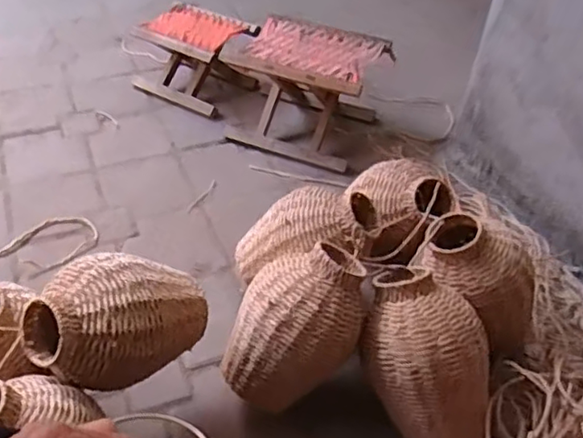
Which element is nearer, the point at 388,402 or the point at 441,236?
the point at 388,402

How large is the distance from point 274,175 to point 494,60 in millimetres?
542

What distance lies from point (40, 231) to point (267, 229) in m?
0.529

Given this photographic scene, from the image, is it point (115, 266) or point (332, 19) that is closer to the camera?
point (115, 266)

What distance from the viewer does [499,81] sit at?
1386 millimetres

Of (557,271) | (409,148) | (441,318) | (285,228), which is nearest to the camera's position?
(441,318)

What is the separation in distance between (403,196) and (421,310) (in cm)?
26.9

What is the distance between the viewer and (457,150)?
1.536 meters

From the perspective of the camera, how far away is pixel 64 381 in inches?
29.57

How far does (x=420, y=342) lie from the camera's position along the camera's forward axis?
0.870 meters

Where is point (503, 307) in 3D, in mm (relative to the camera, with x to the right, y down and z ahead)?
(332, 139, 1012)

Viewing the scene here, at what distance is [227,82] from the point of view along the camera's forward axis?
5.893ft

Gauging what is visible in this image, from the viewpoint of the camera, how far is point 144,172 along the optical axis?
4.797 ft

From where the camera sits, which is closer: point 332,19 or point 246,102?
point 246,102

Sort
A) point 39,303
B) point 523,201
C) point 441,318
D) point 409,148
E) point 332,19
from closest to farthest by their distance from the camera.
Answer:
point 39,303 → point 441,318 → point 523,201 → point 409,148 → point 332,19

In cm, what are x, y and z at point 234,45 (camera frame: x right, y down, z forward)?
(-15.1, -45.6, 160.9)

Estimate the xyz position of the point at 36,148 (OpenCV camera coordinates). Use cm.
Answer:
(-64.2, -17.8, 149.2)

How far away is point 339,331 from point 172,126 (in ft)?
2.986

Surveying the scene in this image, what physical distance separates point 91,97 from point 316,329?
1139 mm

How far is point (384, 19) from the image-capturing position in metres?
2.243

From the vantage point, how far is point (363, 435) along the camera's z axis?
105.3cm

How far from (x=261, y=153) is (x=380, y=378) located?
79.7cm

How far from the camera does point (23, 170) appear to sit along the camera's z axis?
55.96 inches
